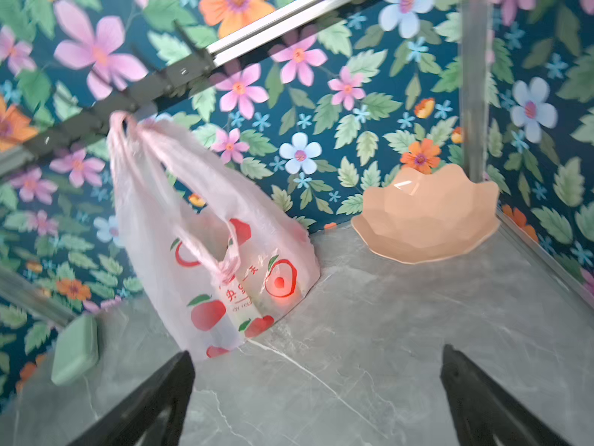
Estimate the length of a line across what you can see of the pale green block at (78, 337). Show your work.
Real span ≈ 15.9 cm
Opposite edges: (72, 380), (82, 315)
Apparent span = √((82 − 72)² + (380 − 315)²) = 66 px
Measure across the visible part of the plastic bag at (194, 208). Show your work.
Real span ≈ 34.8 cm
Opposite edges: (144, 122), (265, 329)
Apparent span = √((265 − 144)² + (329 − 122)²) = 240 px
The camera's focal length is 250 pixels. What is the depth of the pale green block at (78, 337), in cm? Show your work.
Distance = focal length × real span / apparent span = 250 × 15.9 / 66 = 60.2 cm
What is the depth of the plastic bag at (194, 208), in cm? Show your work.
Distance = focal length × real span / apparent span = 250 × 34.8 / 240 = 36.2 cm
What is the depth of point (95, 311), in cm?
78.0
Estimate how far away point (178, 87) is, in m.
0.463
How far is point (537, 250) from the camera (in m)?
0.438
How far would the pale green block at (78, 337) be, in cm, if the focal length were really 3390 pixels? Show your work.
Distance = focal length × real span / apparent span = 3390 × 15.9 / 66 = 816.7 cm
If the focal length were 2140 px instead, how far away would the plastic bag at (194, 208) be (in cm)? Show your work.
Distance = focal length × real span / apparent span = 2140 × 34.8 / 240 = 310.3 cm
